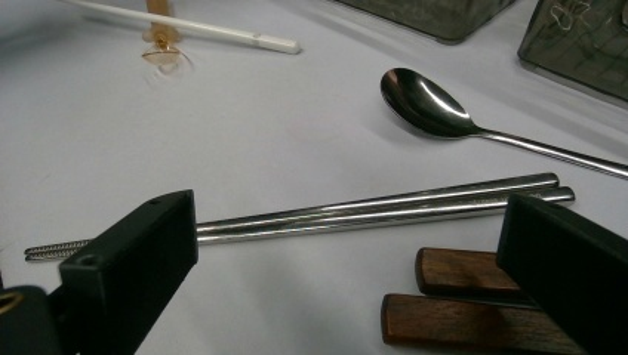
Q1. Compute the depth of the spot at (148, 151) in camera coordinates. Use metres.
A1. 0.187 m.

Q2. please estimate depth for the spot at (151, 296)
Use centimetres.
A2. 6.7 cm.

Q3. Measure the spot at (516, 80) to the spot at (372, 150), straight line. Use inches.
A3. 3.6 in.

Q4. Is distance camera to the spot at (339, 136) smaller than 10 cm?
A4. No.

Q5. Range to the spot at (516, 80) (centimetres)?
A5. 17.3 cm.

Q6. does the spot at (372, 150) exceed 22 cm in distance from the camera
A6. No.

